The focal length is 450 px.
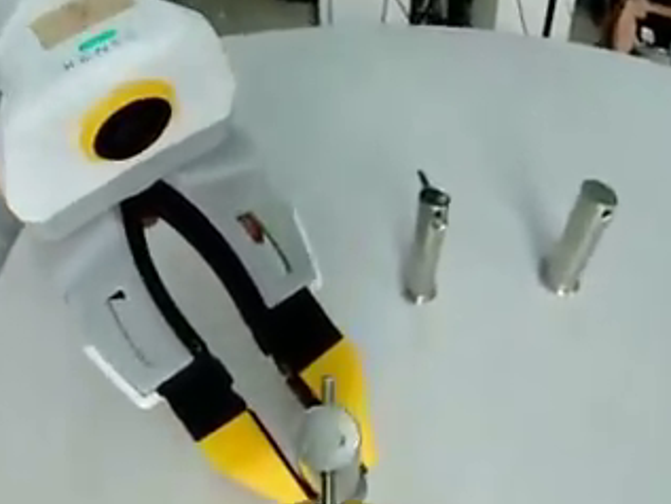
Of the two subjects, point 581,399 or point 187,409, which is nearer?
point 187,409

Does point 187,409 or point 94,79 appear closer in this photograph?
point 94,79

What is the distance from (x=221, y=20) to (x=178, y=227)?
123.53 inches

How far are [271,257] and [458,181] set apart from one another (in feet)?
0.588

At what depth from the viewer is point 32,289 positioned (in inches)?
9.18

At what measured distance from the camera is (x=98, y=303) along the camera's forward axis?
0.418 ft

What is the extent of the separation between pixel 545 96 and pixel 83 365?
0.434m

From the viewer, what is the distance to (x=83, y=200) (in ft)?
0.376

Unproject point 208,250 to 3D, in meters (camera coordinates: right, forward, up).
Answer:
(-0.043, 0.149, 0.001)

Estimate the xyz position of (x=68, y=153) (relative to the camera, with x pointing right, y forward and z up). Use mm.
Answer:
(-64, 94, 26)

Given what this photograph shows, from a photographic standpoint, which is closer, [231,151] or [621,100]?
[231,151]

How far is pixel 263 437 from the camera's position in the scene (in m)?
0.130

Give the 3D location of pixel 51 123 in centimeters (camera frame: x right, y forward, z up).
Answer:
(-6.2, 8.2, 3.0)

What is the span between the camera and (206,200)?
14.6cm

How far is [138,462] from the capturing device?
16.4 centimetres

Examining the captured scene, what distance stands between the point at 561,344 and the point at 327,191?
0.165 metres

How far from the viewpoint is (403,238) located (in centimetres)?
25.2

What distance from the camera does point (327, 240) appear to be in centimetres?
25.2

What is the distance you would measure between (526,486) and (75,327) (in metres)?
0.237

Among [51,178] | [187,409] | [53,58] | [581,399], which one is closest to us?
[53,58]

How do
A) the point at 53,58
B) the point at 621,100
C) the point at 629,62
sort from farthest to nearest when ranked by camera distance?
the point at 629,62 > the point at 621,100 > the point at 53,58

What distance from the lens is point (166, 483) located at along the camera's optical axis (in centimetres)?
15.8

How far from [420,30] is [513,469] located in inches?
19.38
